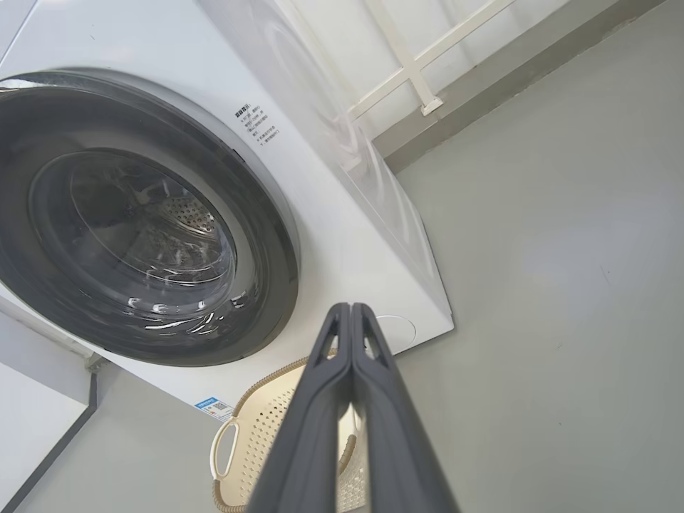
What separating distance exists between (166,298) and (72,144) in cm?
29.4

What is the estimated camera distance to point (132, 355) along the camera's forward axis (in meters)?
0.60

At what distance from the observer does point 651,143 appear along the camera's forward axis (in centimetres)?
61.6

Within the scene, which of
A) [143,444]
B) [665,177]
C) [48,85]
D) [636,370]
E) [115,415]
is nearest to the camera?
[48,85]

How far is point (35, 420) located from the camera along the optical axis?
145.9 centimetres

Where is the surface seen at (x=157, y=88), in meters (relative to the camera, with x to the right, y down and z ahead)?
(-0.201, -0.183, 0.373)

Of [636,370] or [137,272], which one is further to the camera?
[137,272]

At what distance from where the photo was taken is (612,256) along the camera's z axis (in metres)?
0.52

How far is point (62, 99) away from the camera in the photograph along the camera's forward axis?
1.103ft

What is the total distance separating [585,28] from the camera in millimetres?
958

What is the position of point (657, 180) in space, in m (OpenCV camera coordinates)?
(0.519, -0.125, 0.557)

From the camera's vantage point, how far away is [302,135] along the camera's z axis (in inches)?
15.89

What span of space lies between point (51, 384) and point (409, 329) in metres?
1.71

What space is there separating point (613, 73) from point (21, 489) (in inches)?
105.61

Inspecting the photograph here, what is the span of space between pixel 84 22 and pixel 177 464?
37.37 inches

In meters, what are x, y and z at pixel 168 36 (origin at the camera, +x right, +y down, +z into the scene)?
(-0.173, -0.220, 0.340)

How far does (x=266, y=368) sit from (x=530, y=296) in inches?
18.99

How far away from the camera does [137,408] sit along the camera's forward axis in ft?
4.08

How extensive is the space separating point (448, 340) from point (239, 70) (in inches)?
20.28

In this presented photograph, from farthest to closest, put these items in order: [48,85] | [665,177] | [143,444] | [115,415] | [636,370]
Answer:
[115,415] → [143,444] → [665,177] → [636,370] → [48,85]

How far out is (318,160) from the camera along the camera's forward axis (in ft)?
1.37

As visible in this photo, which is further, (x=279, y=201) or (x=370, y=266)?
(x=370, y=266)
